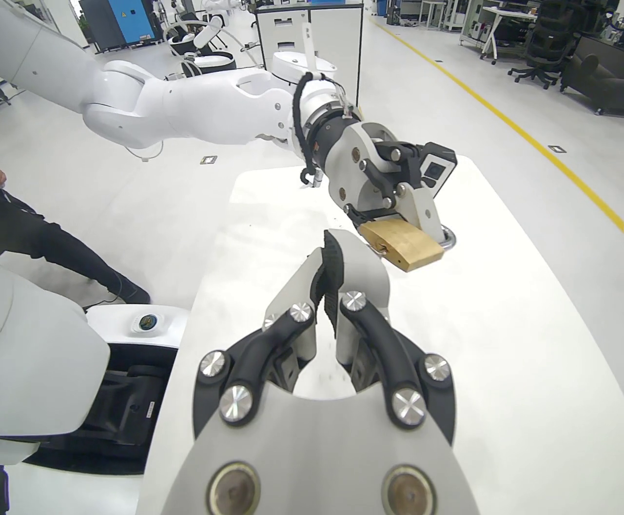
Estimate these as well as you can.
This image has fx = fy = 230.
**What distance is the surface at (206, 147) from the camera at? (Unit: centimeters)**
228.5 cm

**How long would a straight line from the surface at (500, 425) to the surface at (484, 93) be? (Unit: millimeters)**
3635 mm

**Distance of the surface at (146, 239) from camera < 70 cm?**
no

